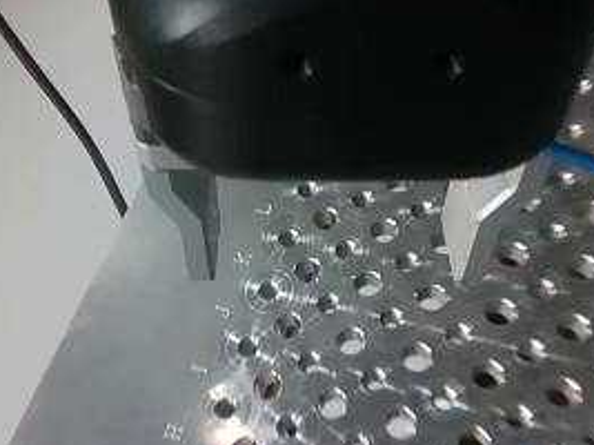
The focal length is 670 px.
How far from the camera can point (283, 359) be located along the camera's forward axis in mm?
206

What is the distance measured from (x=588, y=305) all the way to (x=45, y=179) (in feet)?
3.45

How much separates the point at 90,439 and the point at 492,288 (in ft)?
0.43

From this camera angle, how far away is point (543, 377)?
0.629 ft

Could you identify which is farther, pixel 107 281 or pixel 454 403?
pixel 107 281

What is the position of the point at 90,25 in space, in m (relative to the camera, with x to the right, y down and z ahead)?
(-0.367, -0.349, 1.201)

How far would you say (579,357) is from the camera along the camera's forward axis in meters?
0.19

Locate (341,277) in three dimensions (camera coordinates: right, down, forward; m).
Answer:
(0.014, 0.018, 0.216)

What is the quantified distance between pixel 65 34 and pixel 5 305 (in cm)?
49.7

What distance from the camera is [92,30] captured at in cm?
119.6

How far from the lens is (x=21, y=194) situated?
3.648 ft

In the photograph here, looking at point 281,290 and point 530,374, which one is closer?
point 530,374

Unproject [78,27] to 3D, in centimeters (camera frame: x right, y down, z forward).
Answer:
(-38.8, -34.6, 120.3)

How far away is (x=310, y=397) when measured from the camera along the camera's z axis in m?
0.20

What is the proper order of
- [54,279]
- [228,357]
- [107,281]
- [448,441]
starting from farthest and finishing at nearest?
[54,279]
[107,281]
[228,357]
[448,441]

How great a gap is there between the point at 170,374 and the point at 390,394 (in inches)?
2.67

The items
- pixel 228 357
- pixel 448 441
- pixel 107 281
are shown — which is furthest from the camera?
pixel 107 281

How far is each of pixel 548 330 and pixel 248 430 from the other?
9.2cm

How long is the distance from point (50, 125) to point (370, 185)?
105.9cm

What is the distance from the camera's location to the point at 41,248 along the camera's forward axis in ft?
3.45

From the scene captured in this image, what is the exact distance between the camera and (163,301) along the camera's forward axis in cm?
22.3

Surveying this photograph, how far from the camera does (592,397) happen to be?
0.612 ft

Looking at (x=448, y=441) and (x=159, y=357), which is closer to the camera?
(x=448, y=441)
